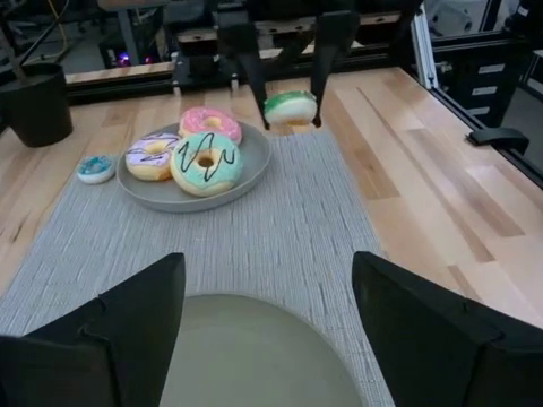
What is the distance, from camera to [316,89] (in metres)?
0.276

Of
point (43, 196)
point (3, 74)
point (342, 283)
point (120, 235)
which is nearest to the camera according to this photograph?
point (342, 283)

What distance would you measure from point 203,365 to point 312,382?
0.079 m

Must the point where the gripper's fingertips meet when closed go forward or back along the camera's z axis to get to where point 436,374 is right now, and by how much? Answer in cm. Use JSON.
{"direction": "back", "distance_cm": 4.0}

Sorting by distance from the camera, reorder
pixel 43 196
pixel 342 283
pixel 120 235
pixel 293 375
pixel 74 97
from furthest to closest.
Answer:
pixel 74 97
pixel 43 196
pixel 120 235
pixel 342 283
pixel 293 375

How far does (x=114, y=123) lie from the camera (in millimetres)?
593

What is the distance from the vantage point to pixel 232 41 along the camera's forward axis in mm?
268

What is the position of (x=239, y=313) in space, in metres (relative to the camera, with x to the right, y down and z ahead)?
(-0.026, 0.087, 0.287)

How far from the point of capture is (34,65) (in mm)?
539

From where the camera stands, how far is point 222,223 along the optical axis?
1.278ft

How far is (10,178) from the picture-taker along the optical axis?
480mm

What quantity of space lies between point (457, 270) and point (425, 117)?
0.954 ft

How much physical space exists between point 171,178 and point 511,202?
37.4 centimetres

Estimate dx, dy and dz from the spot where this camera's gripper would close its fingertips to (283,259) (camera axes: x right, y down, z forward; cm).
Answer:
(1.0, 3.2, 23.6)

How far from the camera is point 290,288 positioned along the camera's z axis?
1.049 feet

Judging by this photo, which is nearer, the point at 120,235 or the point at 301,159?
the point at 120,235

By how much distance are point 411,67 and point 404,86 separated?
0.223ft

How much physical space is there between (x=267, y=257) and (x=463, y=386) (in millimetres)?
289

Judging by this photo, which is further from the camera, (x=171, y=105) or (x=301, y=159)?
(x=171, y=105)

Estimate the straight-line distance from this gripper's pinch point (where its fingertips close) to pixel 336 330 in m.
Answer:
0.201

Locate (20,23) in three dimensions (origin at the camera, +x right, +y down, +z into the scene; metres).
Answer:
(-3.119, -2.253, 4.280)

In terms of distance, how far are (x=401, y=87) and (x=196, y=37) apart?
444 millimetres

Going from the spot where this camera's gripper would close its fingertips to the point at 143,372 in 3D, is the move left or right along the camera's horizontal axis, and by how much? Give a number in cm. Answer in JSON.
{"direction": "left", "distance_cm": 2.6}

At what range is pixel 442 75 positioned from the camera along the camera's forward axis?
2.316ft

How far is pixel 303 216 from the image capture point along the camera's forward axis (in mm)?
392

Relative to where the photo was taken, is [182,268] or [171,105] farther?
[171,105]

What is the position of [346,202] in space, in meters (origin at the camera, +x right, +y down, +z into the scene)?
(0.080, 0.000, 0.406)
